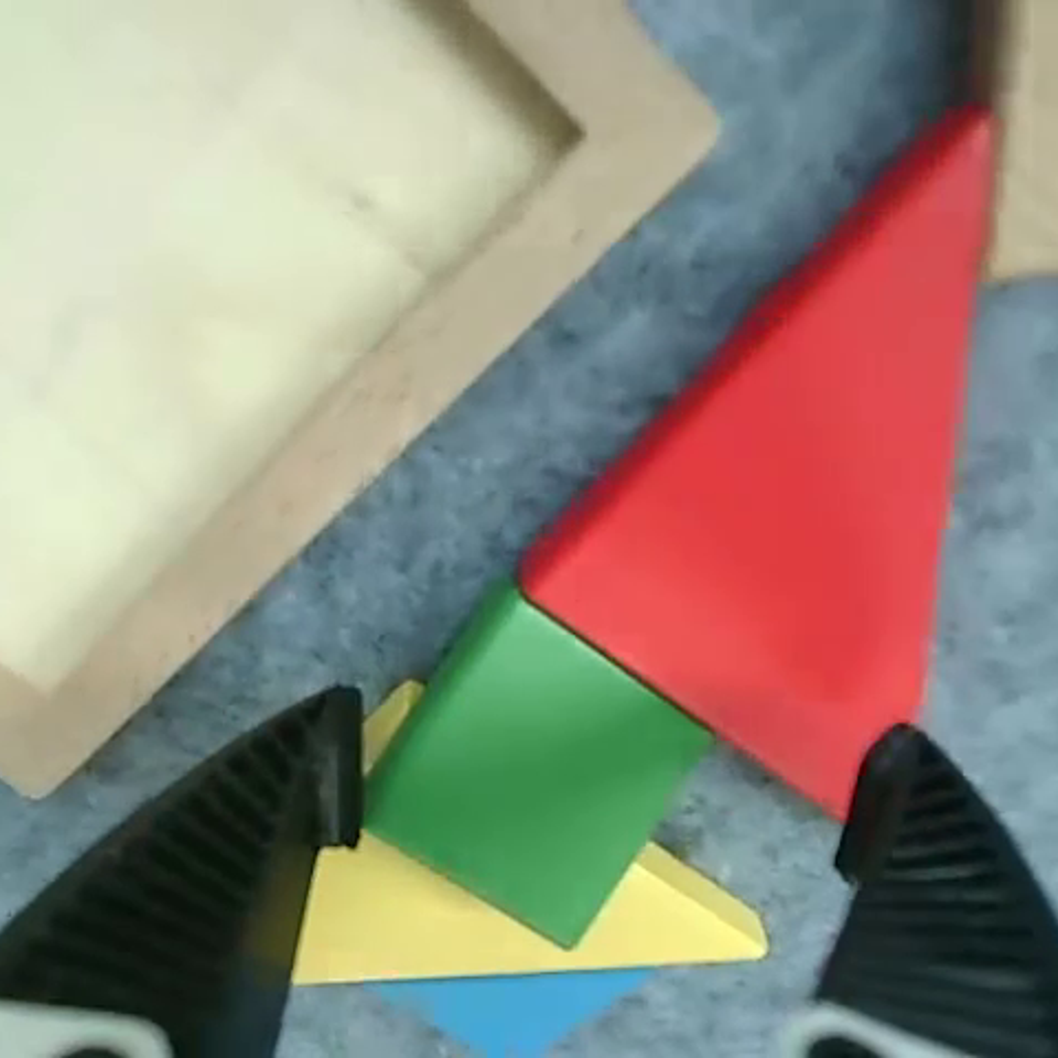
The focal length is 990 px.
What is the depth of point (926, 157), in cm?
9.7
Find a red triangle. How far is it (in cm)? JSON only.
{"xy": [796, 508], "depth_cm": 11.1}
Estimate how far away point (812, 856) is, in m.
0.147
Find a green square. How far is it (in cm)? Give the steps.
Location: (543, 761)
Edge pixels: (458, 883), (605, 657)
Size in pixels = sqrt((605 - 458)^2 + (883 - 657)^2) = 270 px
Physical size: about 3.4 cm
Distance from the camera = focal length * physical size / size in pixels = 990 * 3.4 / 270 = 12.5 cm
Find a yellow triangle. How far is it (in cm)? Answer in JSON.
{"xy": [422, 926], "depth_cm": 14.3}
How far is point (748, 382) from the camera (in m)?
0.105
